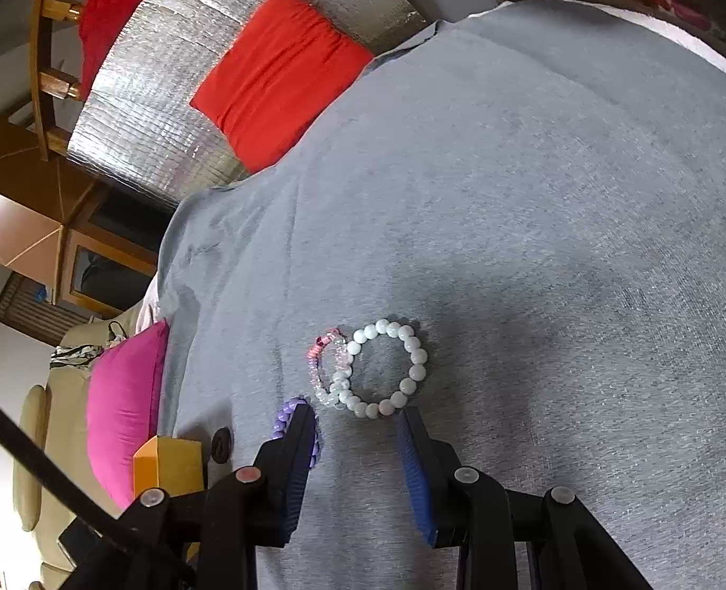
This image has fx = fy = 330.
Depth of point (206, 439) from the viewer? [m] No need to be exact. Digits only. 0.35
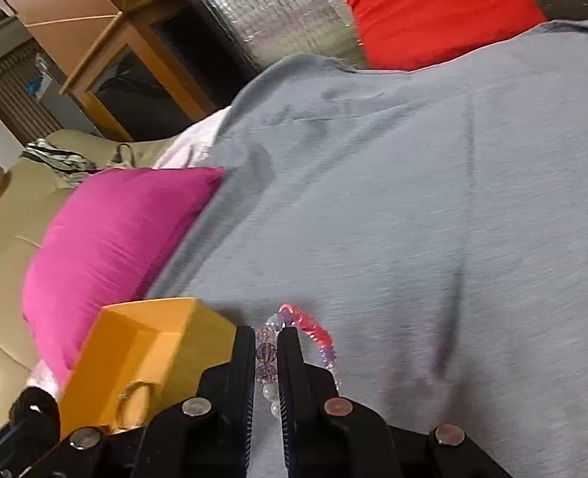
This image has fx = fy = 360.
Depth of point (244, 218) from the viewer? [m] No need to be exact. Digits only. 0.49
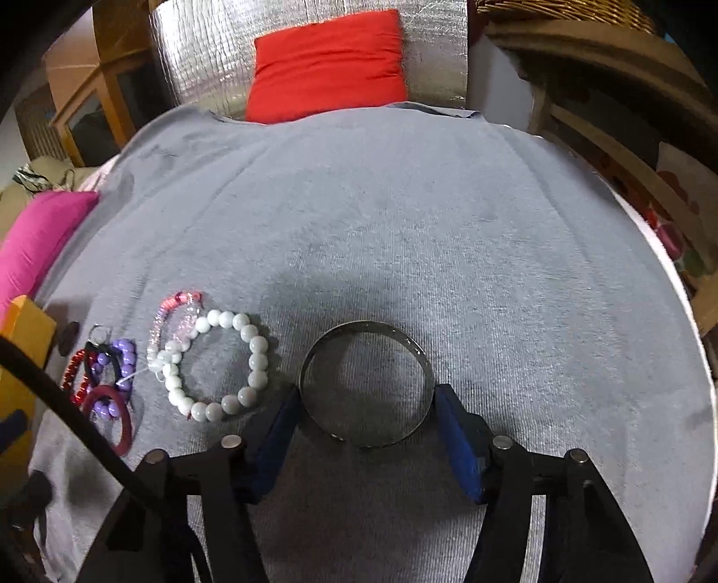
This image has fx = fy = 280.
Depth of point (160, 283) from the viewer? [m] No need to be exact. Digits only. 0.17
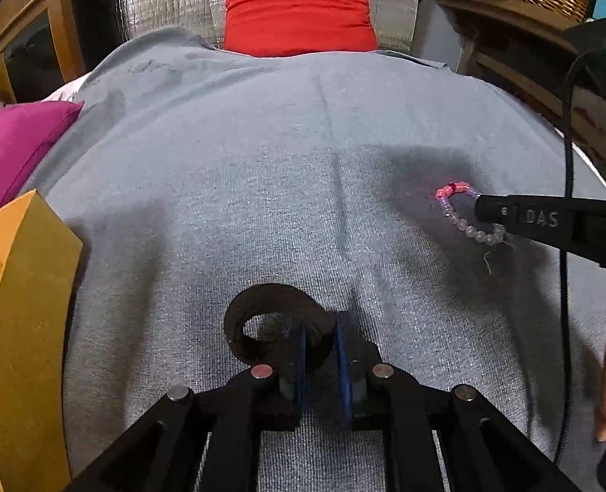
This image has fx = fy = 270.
Depth of point (270, 97) from the viewer? [m] No need to be exact. Digits only. 0.28
